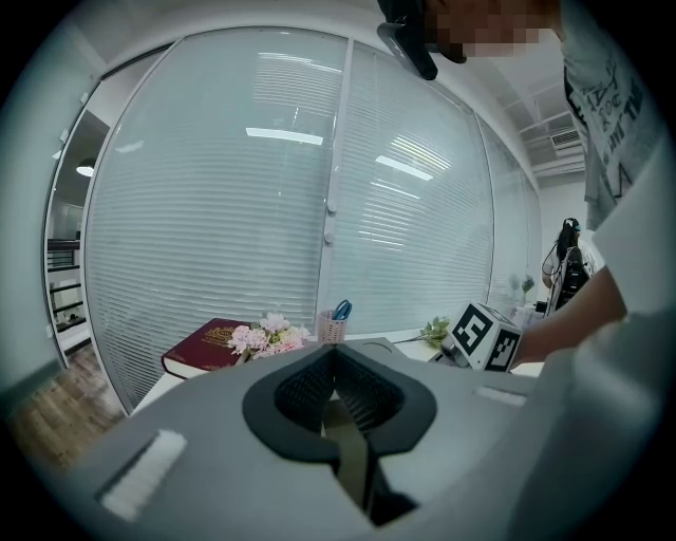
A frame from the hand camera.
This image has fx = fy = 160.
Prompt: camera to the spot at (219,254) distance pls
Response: about 0.436 m

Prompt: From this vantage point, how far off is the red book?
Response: about 0.255 m

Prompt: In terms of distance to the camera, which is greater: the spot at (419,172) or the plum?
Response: not in frame

